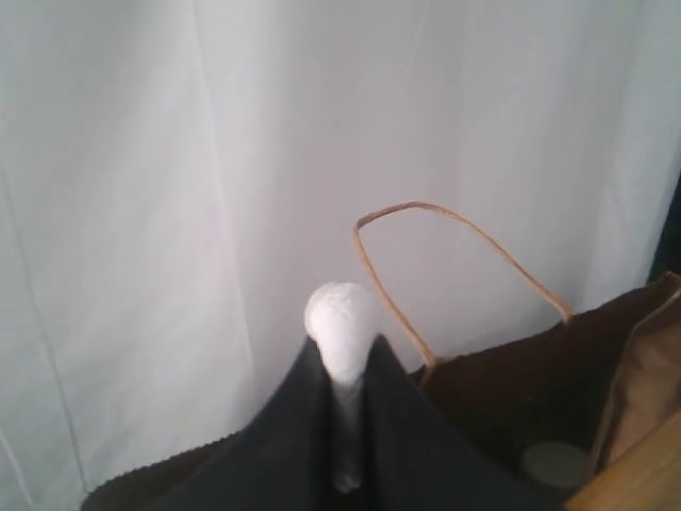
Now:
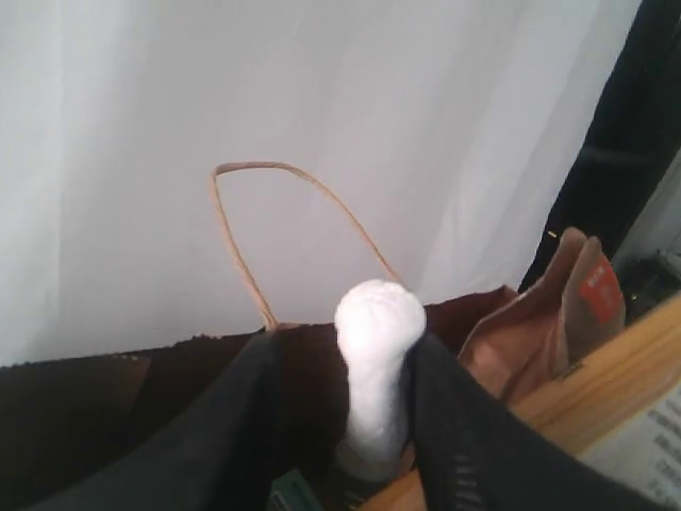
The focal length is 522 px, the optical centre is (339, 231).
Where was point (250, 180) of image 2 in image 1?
[388, 225]
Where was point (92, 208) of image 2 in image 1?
[262, 281]
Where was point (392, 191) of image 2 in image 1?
[530, 200]
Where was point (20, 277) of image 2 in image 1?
[219, 350]
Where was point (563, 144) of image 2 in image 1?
out of view
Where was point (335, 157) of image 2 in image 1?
[463, 183]
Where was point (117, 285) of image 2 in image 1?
[295, 343]
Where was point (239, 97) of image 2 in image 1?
[362, 155]
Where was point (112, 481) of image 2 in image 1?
on the gripper
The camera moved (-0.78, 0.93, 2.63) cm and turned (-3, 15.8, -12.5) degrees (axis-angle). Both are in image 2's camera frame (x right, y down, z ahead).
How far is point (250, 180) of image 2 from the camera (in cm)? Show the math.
Same point in image 1: (388, 225)
Lens distortion: small
Corrected for the turn = (388, 225) rotated by (3, -15.8, 12.5) degrees = (247, 192)
Disparity in y = 192 − 180 = 12 px
Pixels from centre = 192 − 231 = -39 px
Depth = (focal length × move down − pixels from centre × move ahead) ÷ disparity = (522 × 0.93 − (-39) × 2.63) ÷ 12 = (485.46 − (-102.57)) ÷ 12 = 588.03 ÷ 12 = 49.0 cm
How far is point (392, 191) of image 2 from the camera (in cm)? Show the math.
Same point in image 1: (530, 200)
Lens distortion: small
Corrected for the turn = (530, 200) rotated by (3, -15.8, 12.5) degrees = (384, 200)
Disparity in y = 200 − 191 = 9 px, too small to triangulate
Depth ≈ 62.5 cm
